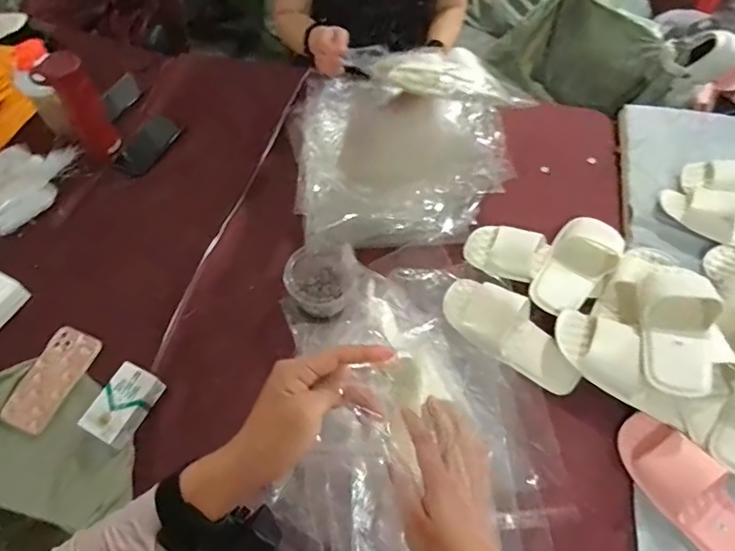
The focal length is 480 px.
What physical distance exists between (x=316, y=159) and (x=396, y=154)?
0.741 feet

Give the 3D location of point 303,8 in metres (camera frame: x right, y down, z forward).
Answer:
(-0.146, -0.606, 1.088)

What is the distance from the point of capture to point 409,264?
2.726ft

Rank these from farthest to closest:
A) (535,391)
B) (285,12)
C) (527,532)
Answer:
(285,12) → (535,391) → (527,532)

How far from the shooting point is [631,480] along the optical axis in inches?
26.75

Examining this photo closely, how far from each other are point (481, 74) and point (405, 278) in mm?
388

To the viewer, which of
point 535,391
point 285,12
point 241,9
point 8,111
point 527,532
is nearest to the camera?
point 527,532

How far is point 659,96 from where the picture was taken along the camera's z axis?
1.182 meters

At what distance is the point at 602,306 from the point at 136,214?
0.839m

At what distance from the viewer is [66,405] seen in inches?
28.01

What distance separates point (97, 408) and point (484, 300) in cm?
60.1

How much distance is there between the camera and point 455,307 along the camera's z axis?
2.625 ft

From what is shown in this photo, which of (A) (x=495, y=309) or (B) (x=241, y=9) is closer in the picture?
(A) (x=495, y=309)

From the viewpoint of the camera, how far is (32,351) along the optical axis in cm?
75.9

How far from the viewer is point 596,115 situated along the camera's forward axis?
100.4 cm

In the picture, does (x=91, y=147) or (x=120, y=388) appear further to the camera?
(x=91, y=147)

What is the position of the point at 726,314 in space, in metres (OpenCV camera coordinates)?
(0.539, 0.059, 0.765)

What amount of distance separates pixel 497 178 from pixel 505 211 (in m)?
0.087

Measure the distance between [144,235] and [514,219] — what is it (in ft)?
2.255

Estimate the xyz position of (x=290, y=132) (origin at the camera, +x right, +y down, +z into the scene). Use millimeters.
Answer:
(-154, -285, 956)

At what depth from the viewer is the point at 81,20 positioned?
142.2 cm

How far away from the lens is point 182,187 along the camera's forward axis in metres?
0.922

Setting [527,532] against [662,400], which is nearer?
[527,532]
